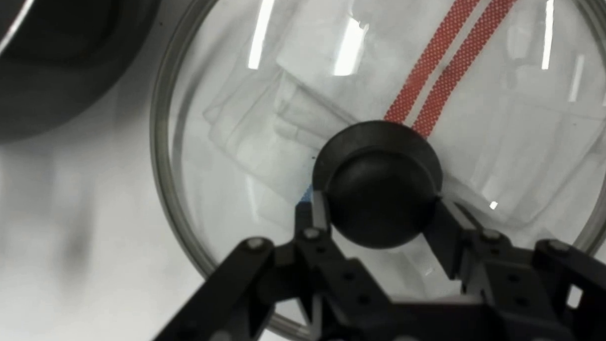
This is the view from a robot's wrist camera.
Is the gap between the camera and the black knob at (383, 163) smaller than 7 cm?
no
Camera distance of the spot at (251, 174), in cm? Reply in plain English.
The range from the camera to the spot at (251, 174) is 23.0 cm.
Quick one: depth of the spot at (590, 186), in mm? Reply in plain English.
The spot at (590, 186) appears at a camera distance of 205 mm.
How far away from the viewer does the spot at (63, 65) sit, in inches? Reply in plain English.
The spot at (63, 65) has a depth from the camera of 6.5 in.
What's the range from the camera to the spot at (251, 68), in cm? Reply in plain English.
The range from the camera to the spot at (251, 68) is 22.2 cm.
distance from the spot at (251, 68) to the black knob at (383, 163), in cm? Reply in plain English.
A string stretched from the spot at (251, 68) to the black knob at (383, 163) would measure 11.0 cm.
